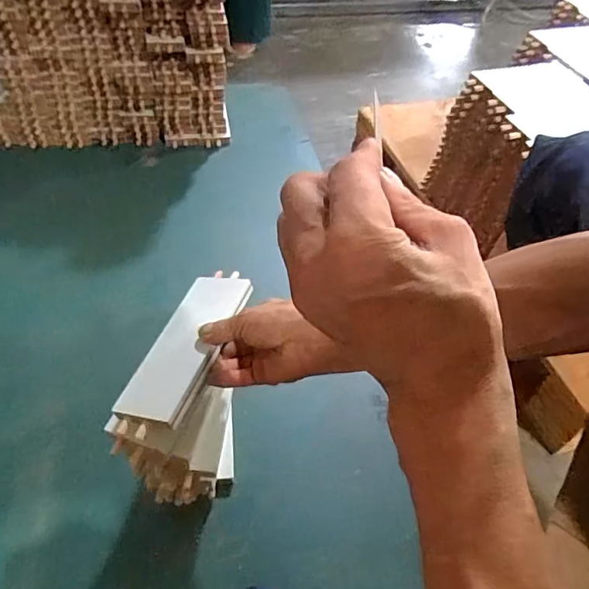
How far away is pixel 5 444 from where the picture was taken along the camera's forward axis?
2.128ft

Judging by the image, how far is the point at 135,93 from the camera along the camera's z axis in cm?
100.8

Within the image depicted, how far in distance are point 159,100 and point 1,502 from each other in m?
0.740

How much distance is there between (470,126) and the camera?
861mm

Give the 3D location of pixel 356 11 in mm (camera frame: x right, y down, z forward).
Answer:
(216, -988, 1922)

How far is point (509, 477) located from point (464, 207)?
78.3cm

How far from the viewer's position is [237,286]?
0.558 meters

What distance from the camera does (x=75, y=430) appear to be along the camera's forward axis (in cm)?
66.6

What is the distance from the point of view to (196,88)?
3.359 ft

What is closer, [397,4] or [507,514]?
[507,514]

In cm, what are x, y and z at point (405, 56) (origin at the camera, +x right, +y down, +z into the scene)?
(36.3, -77.6, 178.9)

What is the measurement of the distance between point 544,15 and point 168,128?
1644 millimetres

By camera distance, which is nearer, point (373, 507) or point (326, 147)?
point (373, 507)

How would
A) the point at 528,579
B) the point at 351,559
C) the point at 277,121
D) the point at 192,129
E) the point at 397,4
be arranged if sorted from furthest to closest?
the point at 397,4 → the point at 277,121 → the point at 192,129 → the point at 351,559 → the point at 528,579

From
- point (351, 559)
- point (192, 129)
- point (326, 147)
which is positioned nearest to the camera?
point (351, 559)

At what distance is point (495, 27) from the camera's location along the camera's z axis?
1930 mm

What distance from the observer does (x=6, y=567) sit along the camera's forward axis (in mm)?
546

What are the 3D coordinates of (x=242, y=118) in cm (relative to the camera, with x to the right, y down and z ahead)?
(-10.9, -36.5, 113.0)

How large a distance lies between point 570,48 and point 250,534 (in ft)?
3.613

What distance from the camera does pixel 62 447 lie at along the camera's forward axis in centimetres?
64.9

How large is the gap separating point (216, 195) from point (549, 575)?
0.936 meters

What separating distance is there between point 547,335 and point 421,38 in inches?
70.81

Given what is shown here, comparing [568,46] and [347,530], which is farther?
[568,46]
